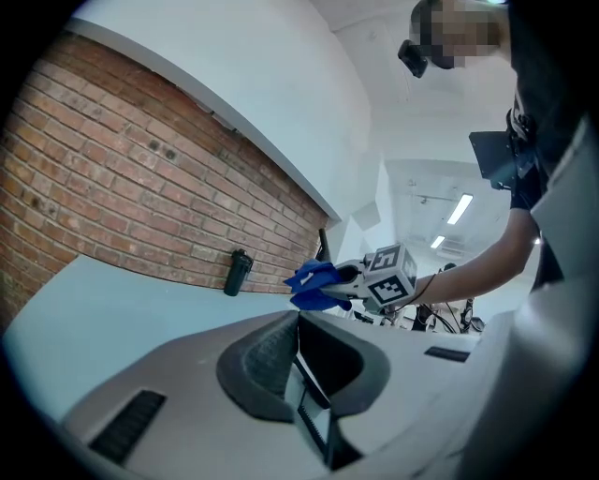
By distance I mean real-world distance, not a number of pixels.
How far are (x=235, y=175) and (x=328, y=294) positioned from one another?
1.926ft

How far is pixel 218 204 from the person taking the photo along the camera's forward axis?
531mm

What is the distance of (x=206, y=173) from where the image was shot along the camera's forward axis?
1.531 ft

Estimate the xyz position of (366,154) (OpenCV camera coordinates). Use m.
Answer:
(0.698, -0.888, 1.278)

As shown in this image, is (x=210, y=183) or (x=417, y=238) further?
(x=417, y=238)

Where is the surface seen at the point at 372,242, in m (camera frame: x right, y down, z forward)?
(1.112, 0.057, 2.012)

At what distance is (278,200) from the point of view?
765mm

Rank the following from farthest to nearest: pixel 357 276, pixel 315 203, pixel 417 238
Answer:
pixel 417 238 → pixel 315 203 → pixel 357 276

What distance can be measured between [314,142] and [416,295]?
854mm

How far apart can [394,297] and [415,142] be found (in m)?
1.856

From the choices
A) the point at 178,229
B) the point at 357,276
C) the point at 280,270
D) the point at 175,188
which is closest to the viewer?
the point at 357,276

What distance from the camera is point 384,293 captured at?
19.9 cm

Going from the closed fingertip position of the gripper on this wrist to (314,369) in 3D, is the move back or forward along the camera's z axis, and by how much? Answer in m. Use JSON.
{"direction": "back", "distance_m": 0.030}

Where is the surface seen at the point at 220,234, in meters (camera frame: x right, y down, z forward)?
(-0.343, -0.016, 0.561)

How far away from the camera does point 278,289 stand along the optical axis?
2.912 ft

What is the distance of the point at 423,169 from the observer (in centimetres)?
114.4

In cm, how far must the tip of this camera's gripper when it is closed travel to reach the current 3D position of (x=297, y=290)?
21.1

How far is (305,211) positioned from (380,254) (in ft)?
2.486

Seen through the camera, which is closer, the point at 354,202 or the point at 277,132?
the point at 277,132

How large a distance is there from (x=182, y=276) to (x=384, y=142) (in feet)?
6.864

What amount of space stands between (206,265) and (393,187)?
3.886 metres

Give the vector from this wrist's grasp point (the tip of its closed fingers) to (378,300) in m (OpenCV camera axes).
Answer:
(0.125, 0.051, 0.100)

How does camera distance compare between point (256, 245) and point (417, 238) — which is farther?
point (417, 238)

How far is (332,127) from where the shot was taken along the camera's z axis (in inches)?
32.95

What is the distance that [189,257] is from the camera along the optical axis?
47.7 cm

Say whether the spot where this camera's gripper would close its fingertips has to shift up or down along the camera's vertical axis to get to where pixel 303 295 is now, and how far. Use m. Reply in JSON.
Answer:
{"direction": "down", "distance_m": 0.085}

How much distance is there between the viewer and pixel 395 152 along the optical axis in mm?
1192
